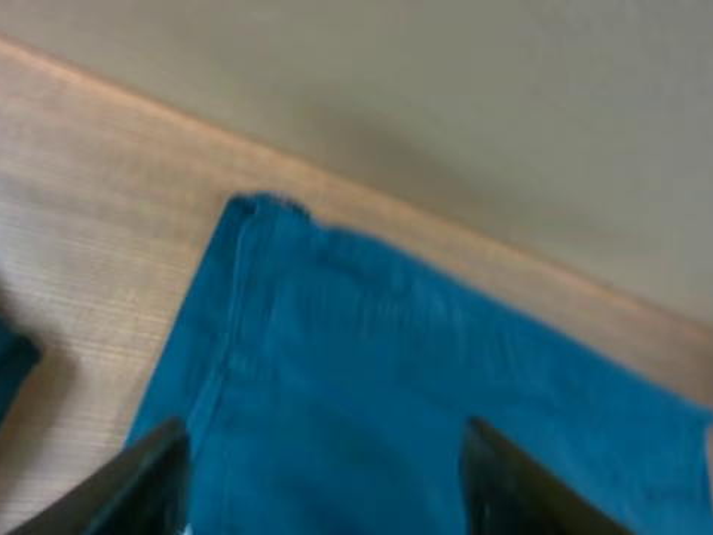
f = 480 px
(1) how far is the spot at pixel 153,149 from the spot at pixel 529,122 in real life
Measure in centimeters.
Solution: roughly 24.8 centimeters
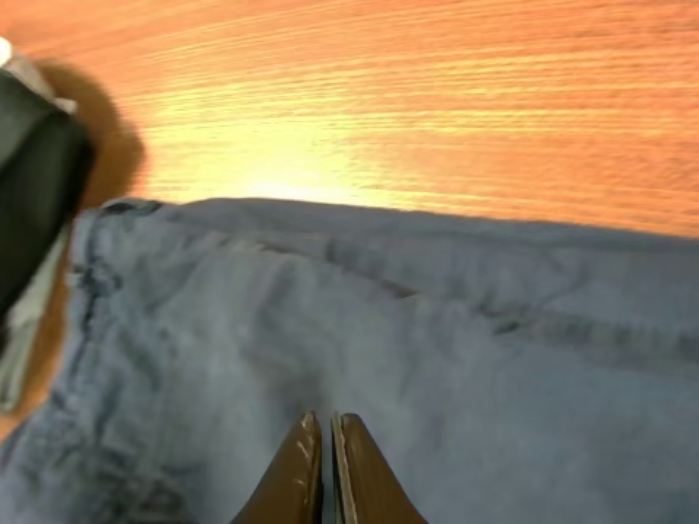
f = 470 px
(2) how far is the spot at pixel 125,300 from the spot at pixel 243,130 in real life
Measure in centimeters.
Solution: roughly 12.0 centimeters
